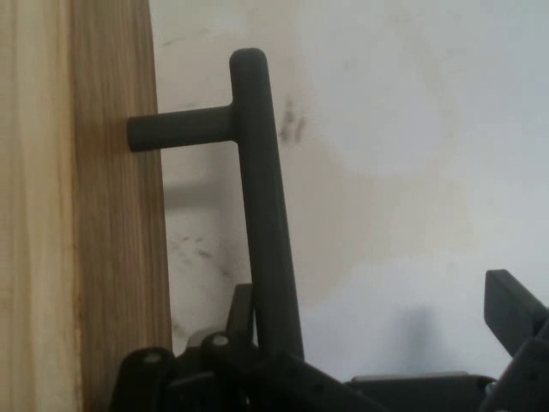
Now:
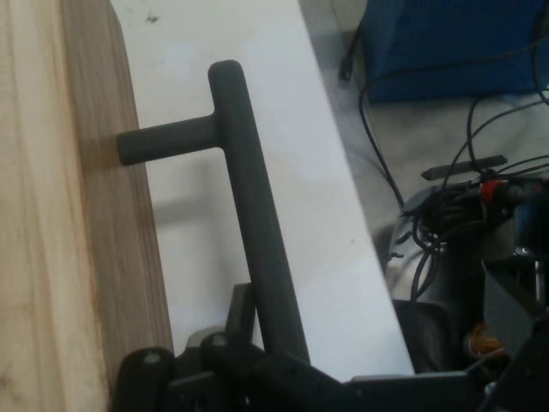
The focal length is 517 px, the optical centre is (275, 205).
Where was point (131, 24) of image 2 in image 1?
out of view
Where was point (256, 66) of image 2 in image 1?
[513, 21]
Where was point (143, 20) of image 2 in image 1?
out of view
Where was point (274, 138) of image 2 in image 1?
[534, 102]
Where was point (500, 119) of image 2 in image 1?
out of view
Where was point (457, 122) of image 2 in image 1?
out of view
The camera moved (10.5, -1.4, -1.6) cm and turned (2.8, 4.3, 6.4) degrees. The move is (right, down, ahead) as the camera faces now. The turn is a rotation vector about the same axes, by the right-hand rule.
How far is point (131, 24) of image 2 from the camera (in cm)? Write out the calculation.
In image 1: out of view, so can't triangulate
Depth ≈ 31.3 cm
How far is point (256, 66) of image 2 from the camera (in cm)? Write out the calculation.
In image 1: (513, 21)
Lens distortion: small
With the camera's turn undone = (513, 21) rotated by (-2.8, -4.3, -6.4) degrees = (445, 32)
Disparity in x = 445 − 256 = 189 px
Pixels from centre = 445 − 275 = 170 px
Depth = (focal length × move right − pixels from centre × move ahead) / disparity = (517 × 10.5 − 170 × (-1.6)) / 189 = (5428.5 − (-272)) / 189 = 5700.5 / 189 = 30.2 cm
